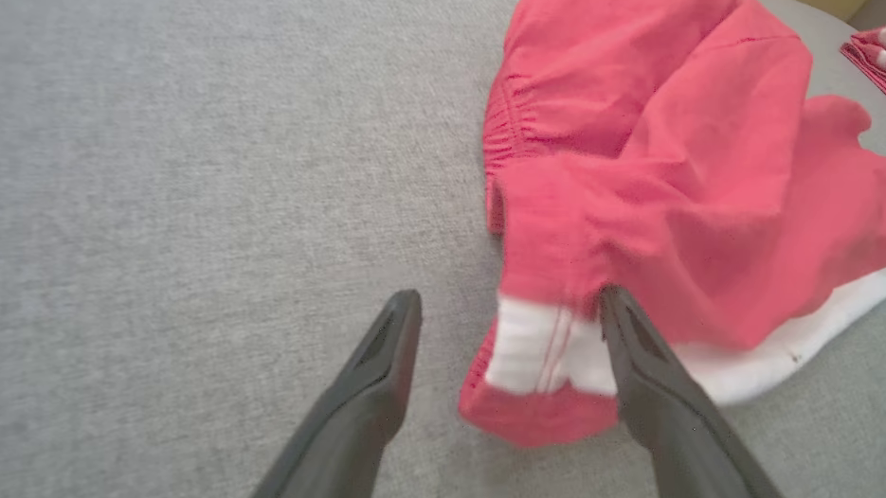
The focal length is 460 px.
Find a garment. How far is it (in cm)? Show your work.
Pixel: (688, 147)
Edge pixels: (491, 91), (794, 371)
Apparent size = √((794 - 491)² + (371 - 91)²) = 413 px
True size ≈ 16.2 cm
Depth = focal length × true size / apparent size = 460 × 16.2 / 413 = 18.0 cm
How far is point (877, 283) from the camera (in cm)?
23.2
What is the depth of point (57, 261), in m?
0.12
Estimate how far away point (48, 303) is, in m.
0.11
